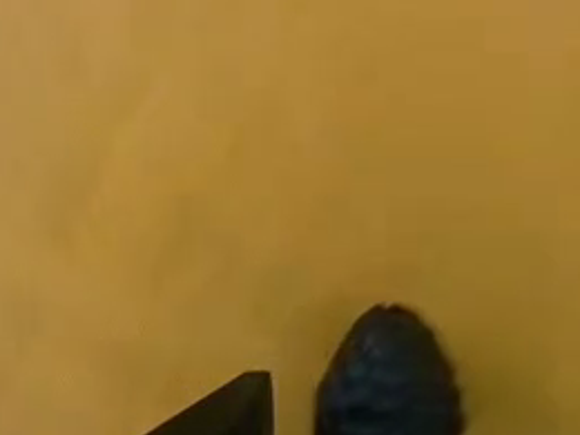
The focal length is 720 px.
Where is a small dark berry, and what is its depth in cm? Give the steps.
Location: (387, 398)
Edge pixels: (315, 395), (460, 395)
Span in the image = 460 - 315 = 145 px
Actual span ≈ 2.2 cm
Depth = focal length × actual span / span in the image = 720 × 2.2 / 145 = 10.9 cm
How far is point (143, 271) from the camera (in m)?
0.124
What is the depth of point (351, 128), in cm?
12.4
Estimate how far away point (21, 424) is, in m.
0.123
